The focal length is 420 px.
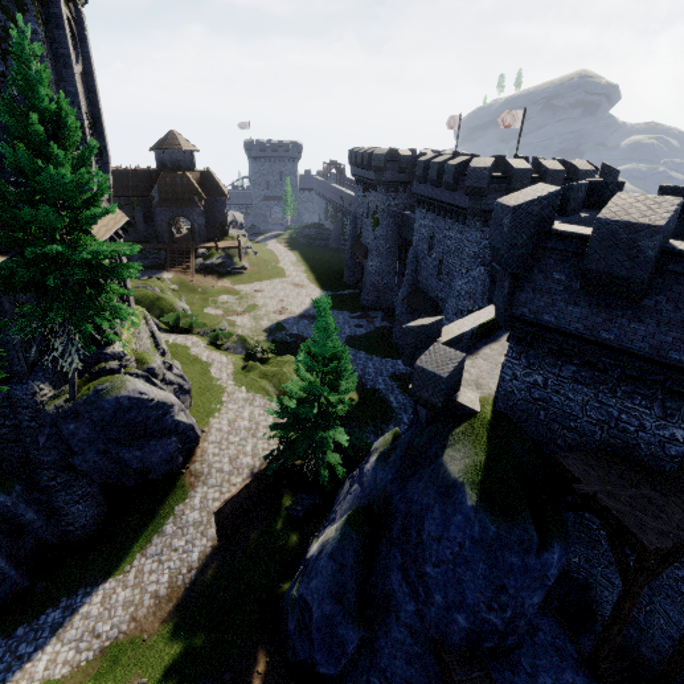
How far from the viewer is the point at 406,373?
1438 inches

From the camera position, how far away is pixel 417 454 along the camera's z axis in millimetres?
15412

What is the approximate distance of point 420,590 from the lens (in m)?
13.1

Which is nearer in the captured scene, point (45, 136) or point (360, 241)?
point (45, 136)

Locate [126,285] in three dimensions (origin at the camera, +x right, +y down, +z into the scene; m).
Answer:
(-13.18, -3.52, 25.96)

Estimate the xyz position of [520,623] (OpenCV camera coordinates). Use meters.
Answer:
(4.84, 7.60, 11.59)

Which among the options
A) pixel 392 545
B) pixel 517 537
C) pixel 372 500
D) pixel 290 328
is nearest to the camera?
pixel 517 537

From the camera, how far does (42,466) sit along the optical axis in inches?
791

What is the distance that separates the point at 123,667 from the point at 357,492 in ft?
36.3

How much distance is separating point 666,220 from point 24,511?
84.1 ft

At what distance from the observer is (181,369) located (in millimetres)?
30124

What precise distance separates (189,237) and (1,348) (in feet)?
163

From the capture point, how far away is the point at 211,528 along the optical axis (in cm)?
2101

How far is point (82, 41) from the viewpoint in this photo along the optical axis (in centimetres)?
2056

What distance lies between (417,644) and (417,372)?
8411 millimetres

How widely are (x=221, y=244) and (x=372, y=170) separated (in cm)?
2492

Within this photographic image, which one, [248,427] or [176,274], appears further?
[176,274]

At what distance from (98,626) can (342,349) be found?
15.5m

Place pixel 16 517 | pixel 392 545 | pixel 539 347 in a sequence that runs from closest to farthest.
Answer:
pixel 539 347, pixel 392 545, pixel 16 517

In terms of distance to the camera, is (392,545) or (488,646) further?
(392,545)

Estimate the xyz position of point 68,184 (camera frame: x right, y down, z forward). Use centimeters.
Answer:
(-904, -522, 1395)

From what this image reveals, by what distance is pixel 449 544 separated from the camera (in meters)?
12.5

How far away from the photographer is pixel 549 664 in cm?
1172
